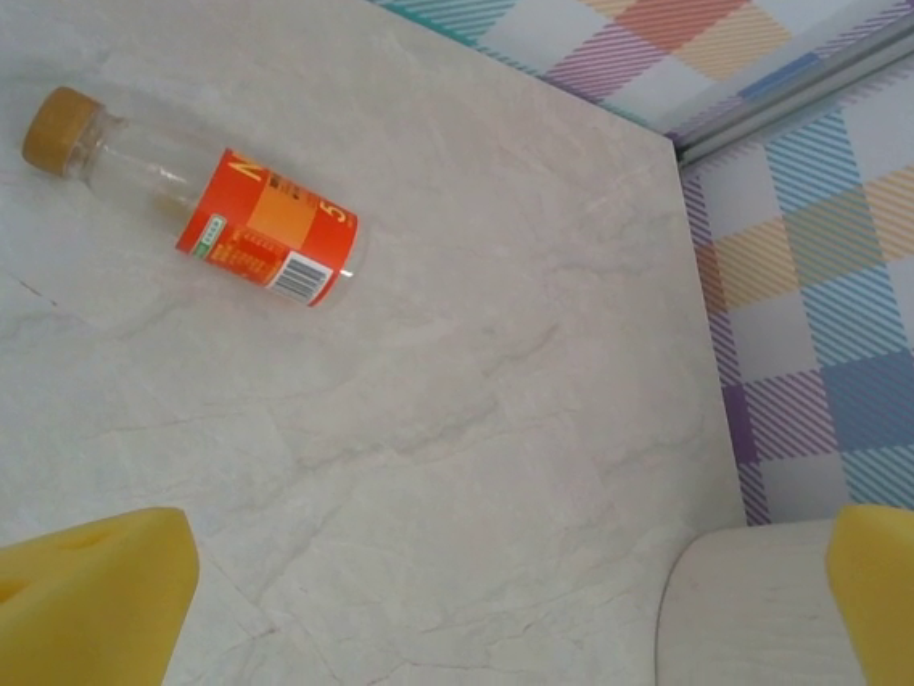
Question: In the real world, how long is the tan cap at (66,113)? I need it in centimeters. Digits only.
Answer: 4.0

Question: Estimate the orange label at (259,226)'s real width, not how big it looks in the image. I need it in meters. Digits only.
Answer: 0.073

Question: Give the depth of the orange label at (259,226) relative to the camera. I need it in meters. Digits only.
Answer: 0.308

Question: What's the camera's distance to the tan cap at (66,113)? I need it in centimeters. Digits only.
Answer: 28.2

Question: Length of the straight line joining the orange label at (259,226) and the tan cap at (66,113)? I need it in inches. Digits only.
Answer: 3.7

